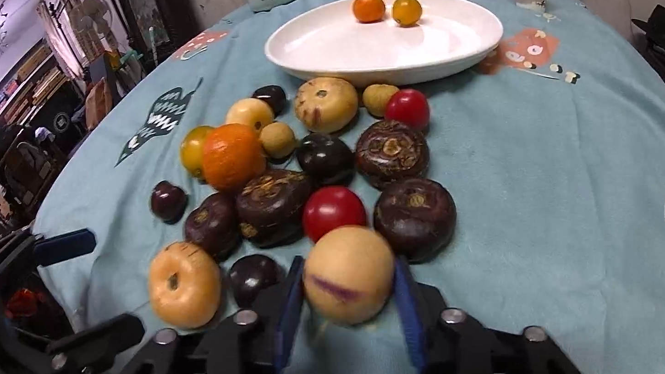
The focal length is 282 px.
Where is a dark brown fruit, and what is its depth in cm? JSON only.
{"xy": [415, 217], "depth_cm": 12.4}
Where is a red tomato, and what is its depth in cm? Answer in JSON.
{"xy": [335, 213], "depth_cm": 12.8}
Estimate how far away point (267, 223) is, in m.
0.138
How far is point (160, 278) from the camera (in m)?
0.117
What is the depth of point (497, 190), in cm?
14.3
